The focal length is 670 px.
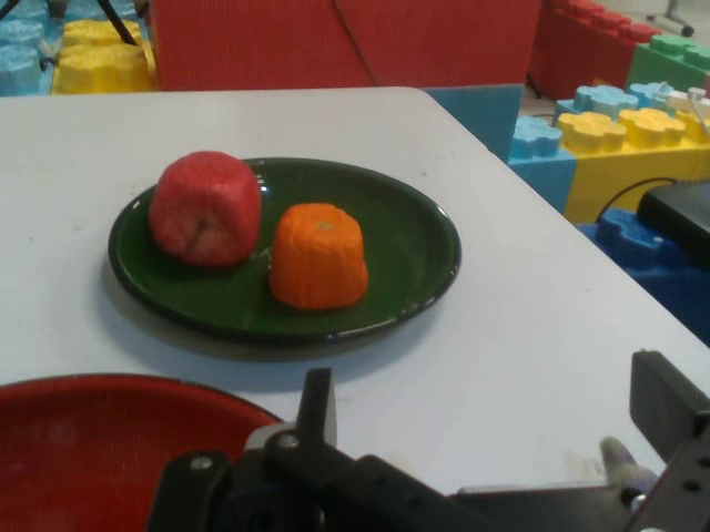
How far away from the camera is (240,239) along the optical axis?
1.409 feet

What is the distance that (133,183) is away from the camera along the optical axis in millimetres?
537

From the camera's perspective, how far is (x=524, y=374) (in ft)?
1.256

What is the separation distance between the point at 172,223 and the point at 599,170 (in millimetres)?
1082

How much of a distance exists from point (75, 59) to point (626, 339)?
86.4cm

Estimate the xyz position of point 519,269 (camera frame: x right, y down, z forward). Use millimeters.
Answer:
(115, 3, 476)

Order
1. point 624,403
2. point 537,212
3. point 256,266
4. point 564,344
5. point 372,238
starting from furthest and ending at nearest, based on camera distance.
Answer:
point 537,212
point 372,238
point 256,266
point 564,344
point 624,403

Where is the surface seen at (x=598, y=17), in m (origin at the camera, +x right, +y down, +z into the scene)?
(0.794, -0.820, 2.229)

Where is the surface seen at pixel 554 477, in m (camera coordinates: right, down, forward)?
(0.094, 0.101, 0.323)

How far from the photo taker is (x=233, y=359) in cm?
37.4

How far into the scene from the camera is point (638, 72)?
2.089m

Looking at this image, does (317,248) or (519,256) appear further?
(519,256)

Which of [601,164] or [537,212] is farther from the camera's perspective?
[601,164]

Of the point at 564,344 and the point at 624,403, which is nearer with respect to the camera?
the point at 624,403

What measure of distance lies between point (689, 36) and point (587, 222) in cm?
259.7

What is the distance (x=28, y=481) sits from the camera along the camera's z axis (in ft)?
0.938

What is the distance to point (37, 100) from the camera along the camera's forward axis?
2.173 ft

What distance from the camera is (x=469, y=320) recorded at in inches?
16.60

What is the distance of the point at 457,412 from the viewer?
35.3 centimetres

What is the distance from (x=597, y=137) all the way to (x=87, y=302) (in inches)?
44.15

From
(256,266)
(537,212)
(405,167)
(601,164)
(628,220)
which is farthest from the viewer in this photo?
(601,164)

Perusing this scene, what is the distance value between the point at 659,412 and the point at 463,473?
6.77 inches

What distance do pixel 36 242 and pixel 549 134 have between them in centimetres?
103.1
